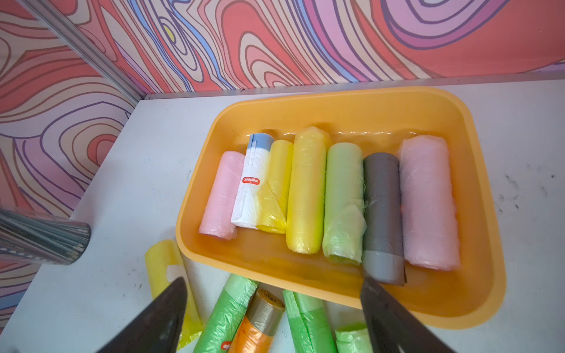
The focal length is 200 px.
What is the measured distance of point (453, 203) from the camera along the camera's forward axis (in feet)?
0.728

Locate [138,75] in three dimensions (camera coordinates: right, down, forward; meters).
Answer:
(-0.394, -0.276, 0.580)

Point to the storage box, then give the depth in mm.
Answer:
[336,103], 297 mm

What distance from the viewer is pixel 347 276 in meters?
0.253

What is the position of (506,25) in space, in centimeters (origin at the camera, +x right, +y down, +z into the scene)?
(32.3, -19.4, 27.3)

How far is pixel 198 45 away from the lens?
44.2 cm

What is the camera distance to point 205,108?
49.6cm

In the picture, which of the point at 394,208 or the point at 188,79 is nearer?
the point at 394,208

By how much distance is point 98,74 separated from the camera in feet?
1.810

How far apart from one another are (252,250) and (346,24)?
0.374 meters

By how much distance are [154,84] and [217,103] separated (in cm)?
25.1

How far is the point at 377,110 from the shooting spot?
28.5cm

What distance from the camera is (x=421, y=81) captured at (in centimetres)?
35.7

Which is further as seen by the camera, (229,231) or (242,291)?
(229,231)

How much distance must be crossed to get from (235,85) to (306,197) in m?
0.366

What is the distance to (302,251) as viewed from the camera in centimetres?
24.8

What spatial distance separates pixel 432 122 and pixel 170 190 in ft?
1.526

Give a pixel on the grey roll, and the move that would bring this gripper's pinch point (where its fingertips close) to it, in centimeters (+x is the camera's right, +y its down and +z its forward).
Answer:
(382, 214), offset (12.9, -0.9, 13.8)

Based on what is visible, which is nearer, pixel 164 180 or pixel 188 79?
pixel 164 180
